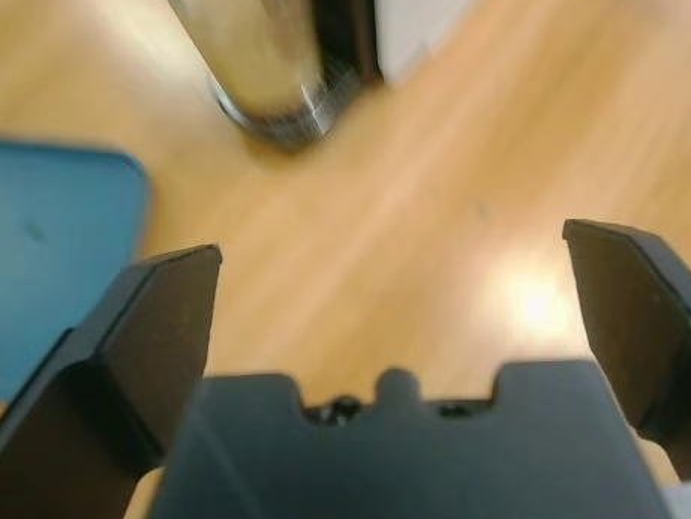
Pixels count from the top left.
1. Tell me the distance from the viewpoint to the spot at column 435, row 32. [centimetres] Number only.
32.9
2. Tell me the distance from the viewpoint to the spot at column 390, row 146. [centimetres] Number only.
32.3
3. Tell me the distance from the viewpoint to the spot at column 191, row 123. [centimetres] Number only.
34.5
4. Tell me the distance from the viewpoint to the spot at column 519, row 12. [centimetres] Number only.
34.6
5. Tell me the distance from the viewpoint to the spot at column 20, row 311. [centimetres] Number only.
31.2
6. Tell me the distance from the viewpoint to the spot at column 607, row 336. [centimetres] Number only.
9.5
